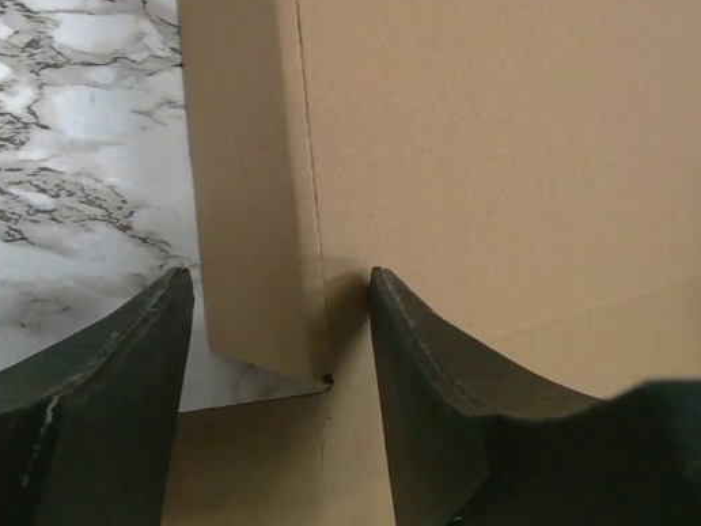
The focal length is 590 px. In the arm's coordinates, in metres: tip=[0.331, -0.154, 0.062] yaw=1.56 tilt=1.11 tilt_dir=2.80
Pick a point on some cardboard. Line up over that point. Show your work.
Cardboard: at (459, 101)
Going straight down, the gripper lands at: (278, 281)
Offset right in the picture ≈ 0.053 m
Offset up in the picture ≈ 0.053 m
Picture right, in the arm's axes = (cos(yaw), sin(yaw)) = (cos(1.56), sin(1.56)) = (0.011, 1.000)
Picture up, in the arm's axes = (-sin(yaw), cos(yaw)) = (-1.000, 0.011)
Move = offset right * picture right + offset up * picture up = 0.053 * (0.011, 1.000) + 0.053 * (-1.000, 0.011) = (-0.052, 0.054) m
Target = tip + move = (0.331, -0.154) + (-0.052, 0.054) = (0.279, -0.100) m
Length of the move = sqrt((-0.052)^2 + 0.054^2) = 0.075 m
Already lined up (within 0.02 m)? 0.075 >= 0.02, so no
